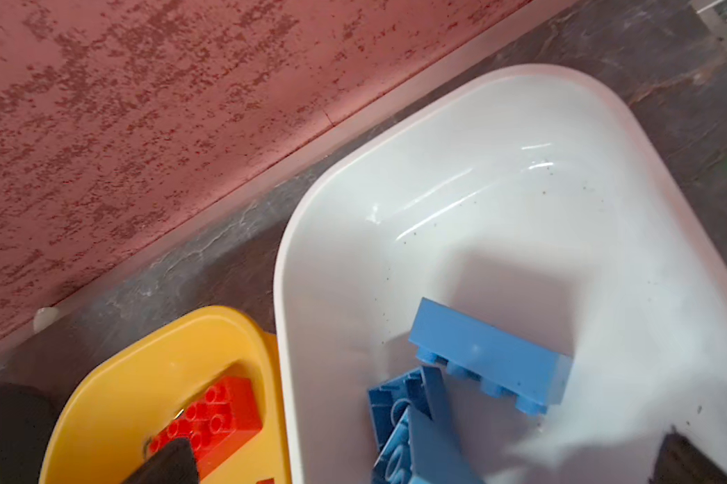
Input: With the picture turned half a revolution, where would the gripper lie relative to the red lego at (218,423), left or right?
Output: Left.
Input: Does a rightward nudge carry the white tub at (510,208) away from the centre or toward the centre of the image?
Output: Away from the centre.
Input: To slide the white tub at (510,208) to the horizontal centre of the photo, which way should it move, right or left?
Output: Left.
